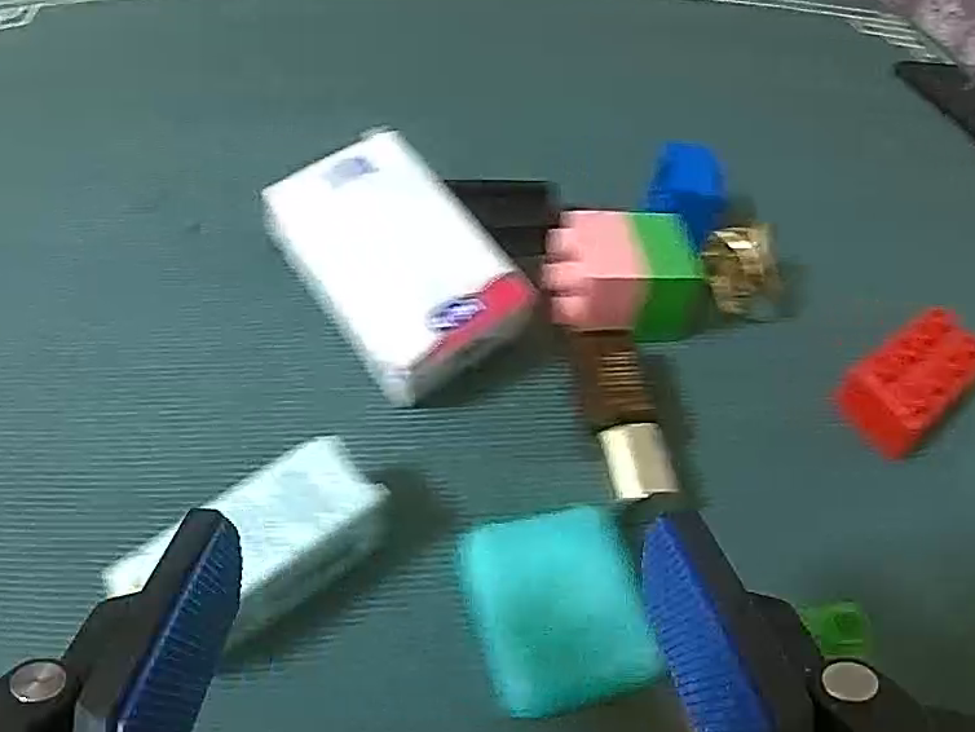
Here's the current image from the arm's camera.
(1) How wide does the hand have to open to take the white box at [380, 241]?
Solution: 5.2 cm
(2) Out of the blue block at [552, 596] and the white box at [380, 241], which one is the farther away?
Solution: The white box
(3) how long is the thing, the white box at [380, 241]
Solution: 7.9 cm
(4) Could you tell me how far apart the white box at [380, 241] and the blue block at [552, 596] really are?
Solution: 11.4 cm
